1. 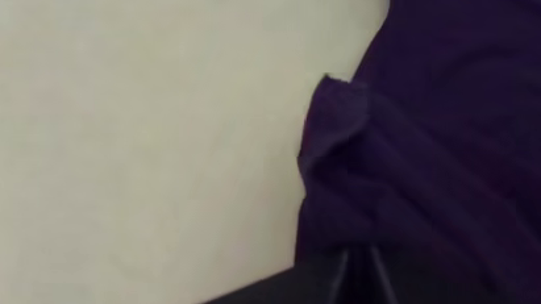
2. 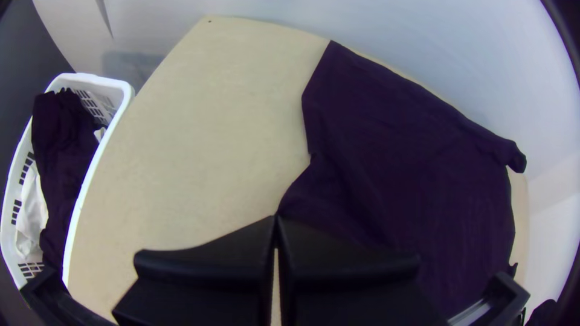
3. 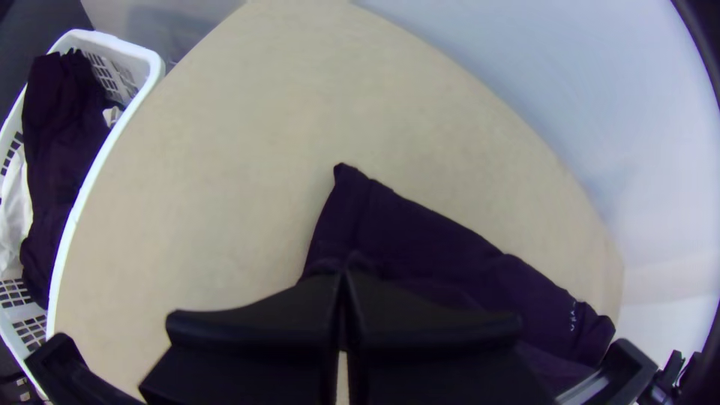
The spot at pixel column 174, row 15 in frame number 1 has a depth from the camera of two hundred ninety-one millimetres.
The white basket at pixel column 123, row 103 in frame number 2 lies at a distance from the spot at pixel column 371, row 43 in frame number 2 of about four hundred seventy-two millimetres.
